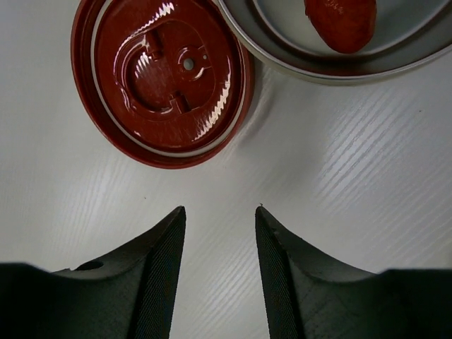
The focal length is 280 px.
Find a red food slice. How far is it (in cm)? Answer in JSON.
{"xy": [344, 22], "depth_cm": 11.3}
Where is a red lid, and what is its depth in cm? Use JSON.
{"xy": [164, 74], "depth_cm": 17.4}
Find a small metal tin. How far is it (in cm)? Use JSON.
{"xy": [413, 30], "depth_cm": 12.4}
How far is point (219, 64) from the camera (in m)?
0.157
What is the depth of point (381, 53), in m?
0.126
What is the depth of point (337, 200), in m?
0.179
